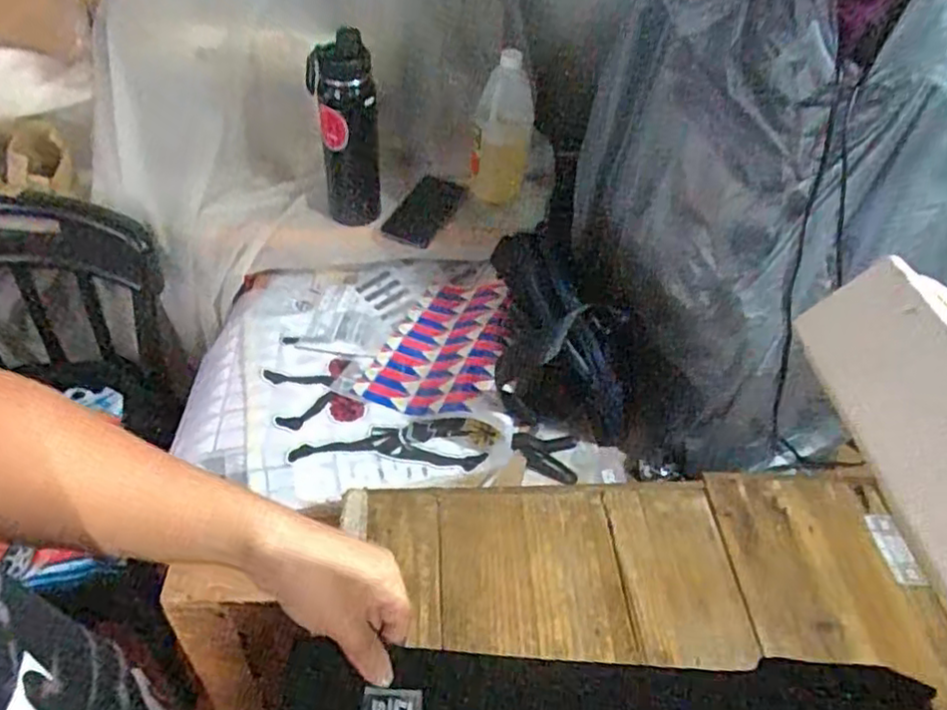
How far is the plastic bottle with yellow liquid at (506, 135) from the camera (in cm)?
104.1
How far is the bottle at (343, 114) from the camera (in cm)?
98.4
